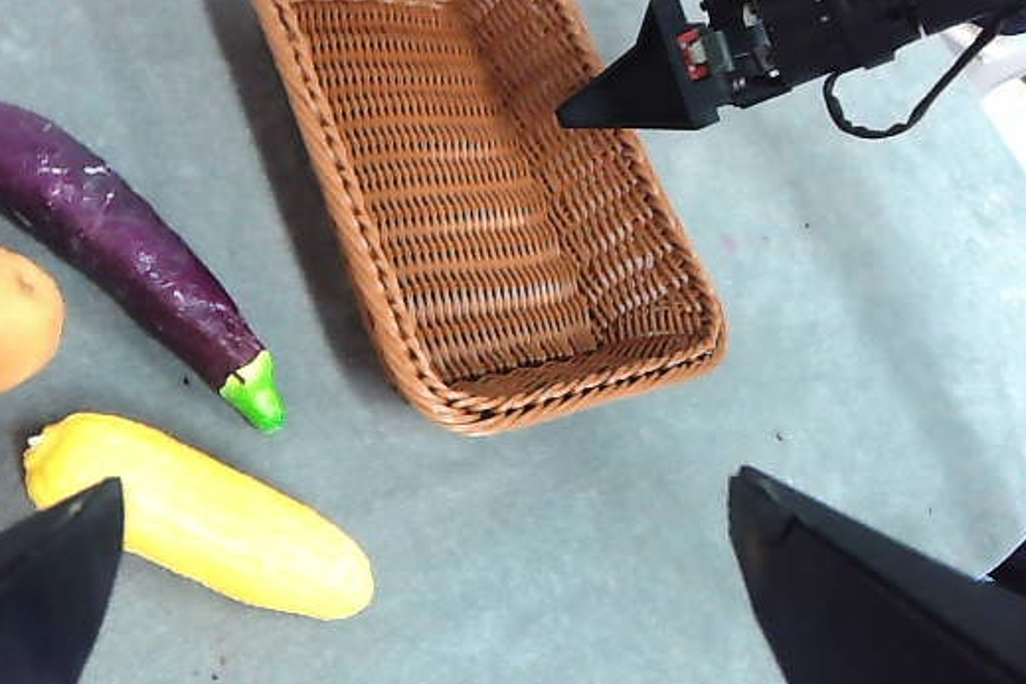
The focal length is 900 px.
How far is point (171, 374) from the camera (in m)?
0.371
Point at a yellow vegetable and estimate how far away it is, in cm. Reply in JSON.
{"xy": [204, 520], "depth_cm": 30.9}
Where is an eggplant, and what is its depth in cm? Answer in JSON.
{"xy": [109, 254], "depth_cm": 34.6}
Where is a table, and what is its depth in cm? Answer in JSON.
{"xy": [572, 594], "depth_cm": 41.4}
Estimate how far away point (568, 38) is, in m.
0.504
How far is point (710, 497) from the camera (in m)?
0.481
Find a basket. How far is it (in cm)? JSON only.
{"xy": [475, 141], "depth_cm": 51.2}
